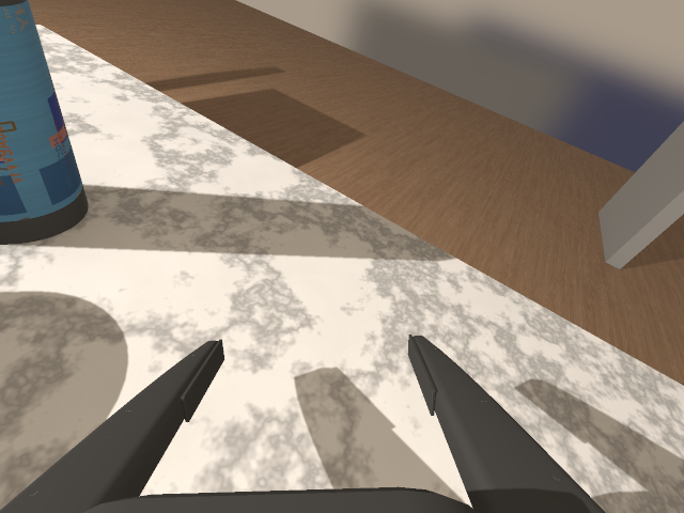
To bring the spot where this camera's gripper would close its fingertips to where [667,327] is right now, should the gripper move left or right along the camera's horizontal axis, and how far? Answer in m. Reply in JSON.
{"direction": "right", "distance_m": 1.541}

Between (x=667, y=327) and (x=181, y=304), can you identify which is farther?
(x=667, y=327)

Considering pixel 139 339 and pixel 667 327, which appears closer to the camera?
pixel 139 339

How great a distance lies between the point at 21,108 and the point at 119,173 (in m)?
0.10

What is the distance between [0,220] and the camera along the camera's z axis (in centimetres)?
16.5

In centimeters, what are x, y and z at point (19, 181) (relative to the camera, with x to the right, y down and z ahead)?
(-15.4, -3.6, 15.9)

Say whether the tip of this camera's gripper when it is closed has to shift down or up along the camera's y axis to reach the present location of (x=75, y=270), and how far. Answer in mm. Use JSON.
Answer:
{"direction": "up", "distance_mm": 30}

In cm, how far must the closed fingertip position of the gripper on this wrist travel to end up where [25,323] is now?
13.1

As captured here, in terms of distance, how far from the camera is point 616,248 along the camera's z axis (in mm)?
1845

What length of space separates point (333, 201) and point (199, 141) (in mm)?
135

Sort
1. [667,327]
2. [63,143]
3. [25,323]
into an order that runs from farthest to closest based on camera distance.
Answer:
[667,327] → [63,143] → [25,323]

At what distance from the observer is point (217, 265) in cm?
20.0

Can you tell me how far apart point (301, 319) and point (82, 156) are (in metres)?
0.21

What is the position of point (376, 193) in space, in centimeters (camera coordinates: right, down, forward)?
(18.6, -33.5, 177.6)

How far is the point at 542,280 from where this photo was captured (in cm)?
157.9

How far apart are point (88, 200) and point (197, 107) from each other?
2.08m

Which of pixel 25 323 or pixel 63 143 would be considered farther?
pixel 63 143

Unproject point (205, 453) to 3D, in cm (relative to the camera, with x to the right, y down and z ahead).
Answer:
(-5.3, 7.7, 13.0)

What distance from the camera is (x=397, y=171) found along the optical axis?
2045mm

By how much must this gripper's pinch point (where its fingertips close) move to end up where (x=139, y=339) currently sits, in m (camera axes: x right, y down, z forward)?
(-0.084, 0.001, 0.017)

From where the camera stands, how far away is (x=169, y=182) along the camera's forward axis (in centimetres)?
24.7

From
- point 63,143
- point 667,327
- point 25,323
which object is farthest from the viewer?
point 667,327

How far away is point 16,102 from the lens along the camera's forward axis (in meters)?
0.14

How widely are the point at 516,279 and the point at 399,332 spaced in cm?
154.1

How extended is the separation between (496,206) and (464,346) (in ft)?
6.79

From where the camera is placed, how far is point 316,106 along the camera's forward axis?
8.265ft

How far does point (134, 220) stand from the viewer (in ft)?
0.69
